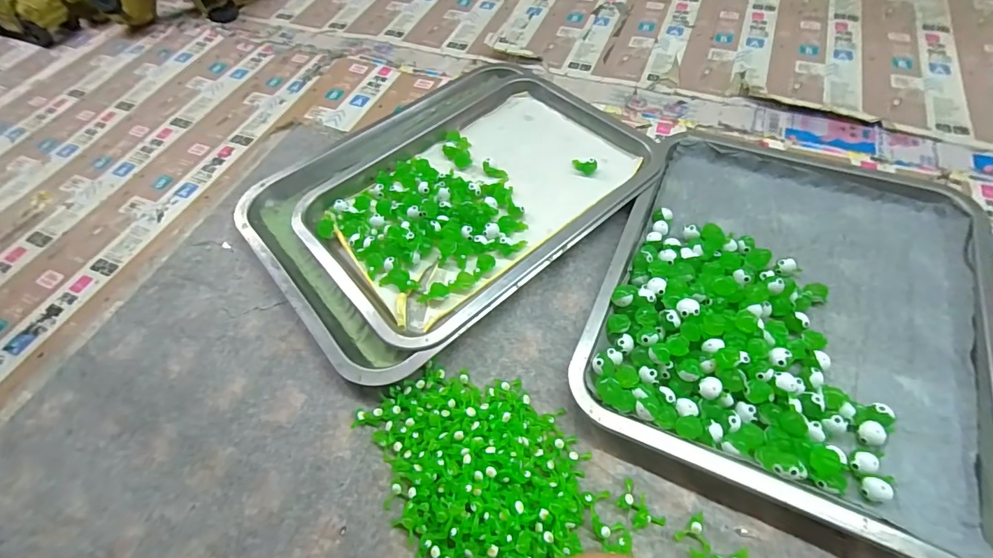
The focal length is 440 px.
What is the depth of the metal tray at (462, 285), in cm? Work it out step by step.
Edges: (332, 366), (653, 140)
True span ≈ 38.1 cm
Span in pixels = sqrt((653 - 332)^2 + (366 - 140)^2) = 393 px
Distance from the camera = focal length * true span / span in pixels = 440 * 38.1 / 393 = 42.7 cm
